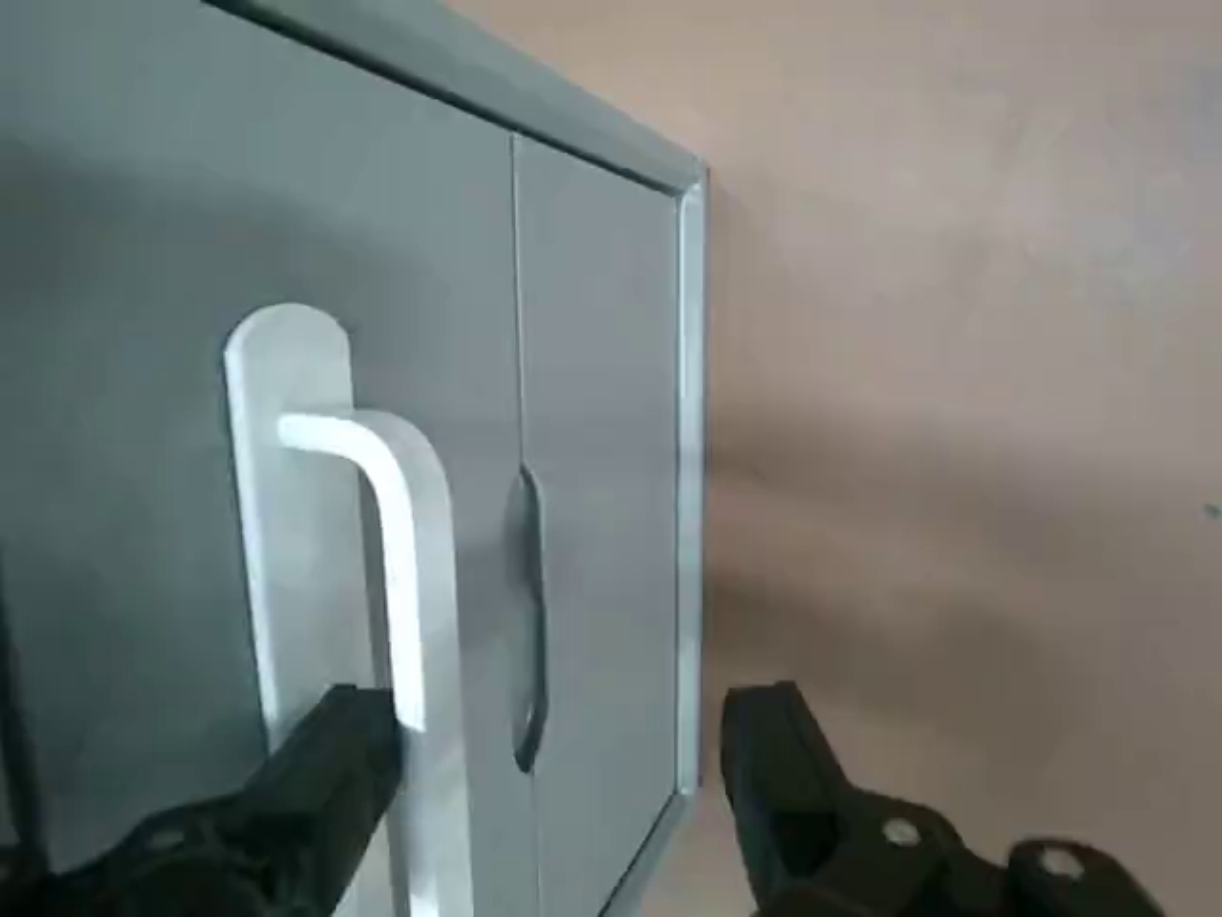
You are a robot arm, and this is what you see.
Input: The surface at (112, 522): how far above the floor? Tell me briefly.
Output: The surface at (112, 522) is 29.2 centimeters above the floor.
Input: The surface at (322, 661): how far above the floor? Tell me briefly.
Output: Relative to the floor, the height of the surface at (322, 661) is 25.7 centimeters.
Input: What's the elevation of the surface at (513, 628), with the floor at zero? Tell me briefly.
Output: The surface at (513, 628) is 17.2 centimeters above the floor.
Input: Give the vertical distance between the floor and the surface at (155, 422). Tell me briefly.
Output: Relative to the floor, the height of the surface at (155, 422) is 28.3 centimeters.
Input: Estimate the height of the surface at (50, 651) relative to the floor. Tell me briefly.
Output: Relative to the floor, the height of the surface at (50, 651) is 30.4 centimeters.
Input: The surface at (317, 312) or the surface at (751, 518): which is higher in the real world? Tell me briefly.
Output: Of the surface at (317, 312) and the surface at (751, 518), the surface at (317, 312) is higher.
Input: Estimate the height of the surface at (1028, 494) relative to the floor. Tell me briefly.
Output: Measured up from the floor, the surface at (1028, 494) is at 0.0 centimeters.
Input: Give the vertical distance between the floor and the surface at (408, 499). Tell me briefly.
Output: Measured up from the floor, the surface at (408, 499) is at 25.9 centimeters.
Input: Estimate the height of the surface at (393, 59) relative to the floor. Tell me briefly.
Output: Measured up from the floor, the surface at (393, 59) is at 21.8 centimeters.
